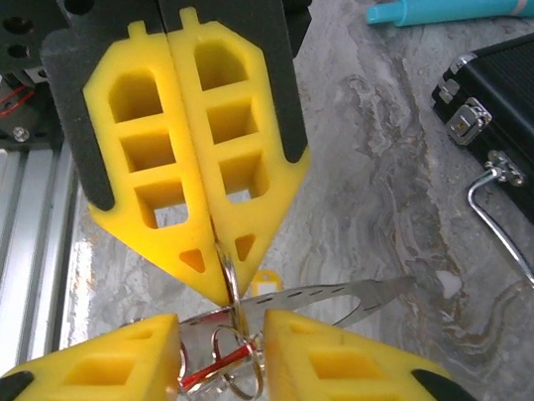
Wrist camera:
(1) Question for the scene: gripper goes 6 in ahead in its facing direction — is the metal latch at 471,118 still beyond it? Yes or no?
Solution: yes
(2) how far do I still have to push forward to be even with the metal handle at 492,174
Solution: approx. 8.7 in
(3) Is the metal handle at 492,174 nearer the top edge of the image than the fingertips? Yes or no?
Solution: yes
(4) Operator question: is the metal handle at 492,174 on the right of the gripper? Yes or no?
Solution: yes
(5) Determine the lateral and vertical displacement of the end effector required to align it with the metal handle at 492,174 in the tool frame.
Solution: right by 8.9 in / down by 2.2 in
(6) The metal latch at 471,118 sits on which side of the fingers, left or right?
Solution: right
